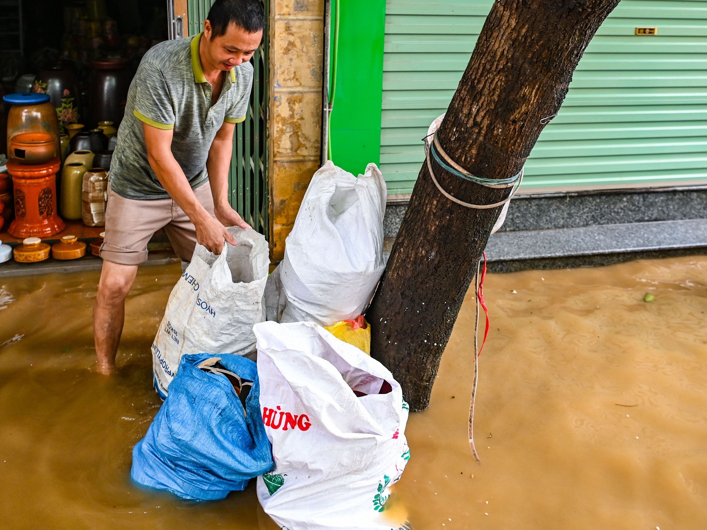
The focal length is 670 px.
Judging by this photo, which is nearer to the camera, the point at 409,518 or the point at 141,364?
the point at 409,518

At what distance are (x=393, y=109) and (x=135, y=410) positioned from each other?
8.58 feet

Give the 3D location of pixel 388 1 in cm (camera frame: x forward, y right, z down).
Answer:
(423, 22, -165)

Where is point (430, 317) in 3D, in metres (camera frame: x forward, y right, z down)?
(2.72, 0.31, 0.21)

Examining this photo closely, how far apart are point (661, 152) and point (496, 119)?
3456 millimetres

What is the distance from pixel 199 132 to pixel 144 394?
46.9 inches

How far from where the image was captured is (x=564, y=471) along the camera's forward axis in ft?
8.71

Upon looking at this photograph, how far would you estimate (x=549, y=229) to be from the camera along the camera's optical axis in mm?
5056

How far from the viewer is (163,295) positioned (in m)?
4.00

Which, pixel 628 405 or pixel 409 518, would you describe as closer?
pixel 409 518

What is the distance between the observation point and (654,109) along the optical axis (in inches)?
201

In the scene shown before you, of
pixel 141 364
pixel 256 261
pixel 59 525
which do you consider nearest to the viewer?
pixel 59 525

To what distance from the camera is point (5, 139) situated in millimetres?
7044

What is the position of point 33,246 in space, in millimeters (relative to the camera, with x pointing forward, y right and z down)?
(4316, -2078, -123)

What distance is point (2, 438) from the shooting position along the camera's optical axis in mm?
2671

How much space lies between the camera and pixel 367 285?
112 inches

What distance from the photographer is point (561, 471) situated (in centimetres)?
266

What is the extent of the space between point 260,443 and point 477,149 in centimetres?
128

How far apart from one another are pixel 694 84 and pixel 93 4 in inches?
270

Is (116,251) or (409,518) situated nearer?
(409,518)

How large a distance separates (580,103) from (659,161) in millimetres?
885

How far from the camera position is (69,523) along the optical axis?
7.41ft

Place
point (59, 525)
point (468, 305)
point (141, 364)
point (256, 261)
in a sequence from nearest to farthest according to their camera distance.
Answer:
1. point (59, 525)
2. point (256, 261)
3. point (141, 364)
4. point (468, 305)
